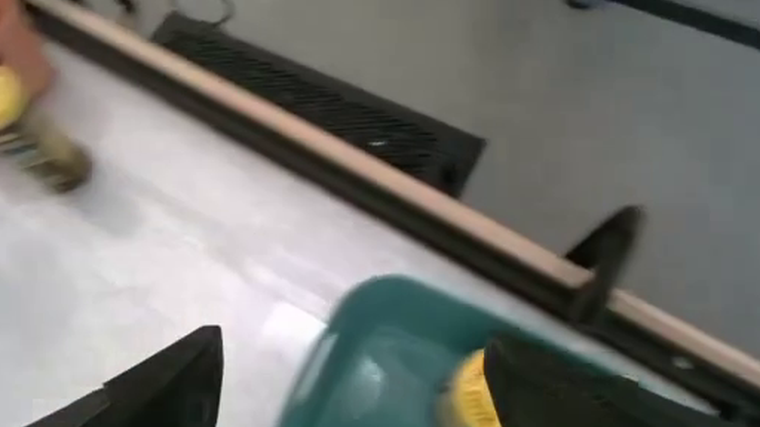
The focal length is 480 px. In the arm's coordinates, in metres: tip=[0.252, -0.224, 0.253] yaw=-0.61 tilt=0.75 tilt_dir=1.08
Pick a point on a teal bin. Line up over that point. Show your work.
Teal bin: at (380, 381)
Spot straight below the gripper: (365, 419)
Offset right in the image ≈ 0.012 m
Offset up in the image ≈ 0.027 m
Image right, in the arm's axes = (cos(yaw), sin(yaw)) = (cos(-0.61), sin(-0.61)) = (0.820, -0.573)
Image up, in the arm's axes = (-sin(yaw), cos(yaw)) = (0.573, 0.820)
Move = offset right * image right + offset up * image up = 0.012 * (0.820, -0.573) + 0.027 * (0.573, 0.820) = (0.025, 0.015) m
Target = tip + move = (0.252, -0.224) + (0.025, 0.015) = (0.277, -0.209) m
Length of the move = sqrt(0.025^2 + 0.015^2) = 0.029 m
Already lined up (within 0.02 m)? 0.029 >= 0.02, so no
